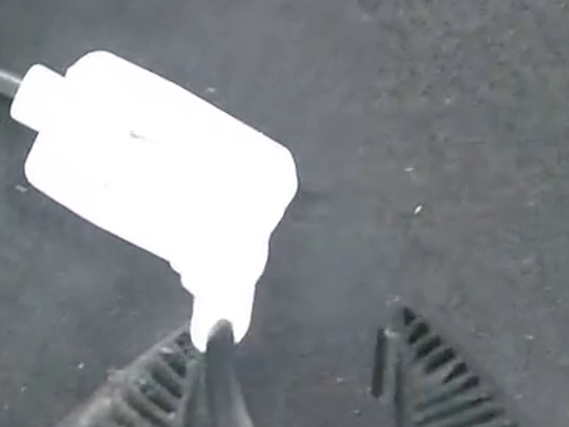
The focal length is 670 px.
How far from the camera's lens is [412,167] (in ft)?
0.55

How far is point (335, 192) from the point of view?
6.40 inches

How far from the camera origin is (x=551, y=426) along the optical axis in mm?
190

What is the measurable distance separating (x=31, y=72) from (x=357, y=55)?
71mm

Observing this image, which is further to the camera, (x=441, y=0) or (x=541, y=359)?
(x=541, y=359)

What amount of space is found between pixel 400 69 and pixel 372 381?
3.11 inches

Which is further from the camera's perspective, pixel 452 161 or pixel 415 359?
pixel 452 161

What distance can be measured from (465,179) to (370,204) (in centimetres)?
2.6

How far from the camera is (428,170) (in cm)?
16.7

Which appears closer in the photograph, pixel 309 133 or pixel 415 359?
pixel 415 359

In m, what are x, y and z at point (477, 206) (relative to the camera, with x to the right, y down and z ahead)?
(0.049, -0.002, 0.172)

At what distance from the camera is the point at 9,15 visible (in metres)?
0.14

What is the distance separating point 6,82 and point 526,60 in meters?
0.12

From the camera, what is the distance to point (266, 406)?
0.17 meters

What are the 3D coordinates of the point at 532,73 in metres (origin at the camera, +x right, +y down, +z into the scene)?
(0.062, -0.035, 0.169)

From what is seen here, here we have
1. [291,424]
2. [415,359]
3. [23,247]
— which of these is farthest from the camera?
[291,424]

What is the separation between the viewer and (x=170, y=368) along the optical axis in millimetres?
110

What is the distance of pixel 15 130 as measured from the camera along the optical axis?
145 millimetres

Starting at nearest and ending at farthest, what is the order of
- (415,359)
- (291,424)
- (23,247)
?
1. (415,359)
2. (23,247)
3. (291,424)

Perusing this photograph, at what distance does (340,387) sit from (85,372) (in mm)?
63

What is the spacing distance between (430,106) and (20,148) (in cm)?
9.4

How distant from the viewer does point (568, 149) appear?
6.89 inches

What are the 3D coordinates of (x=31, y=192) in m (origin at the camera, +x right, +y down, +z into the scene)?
(-0.055, -0.004, 0.148)
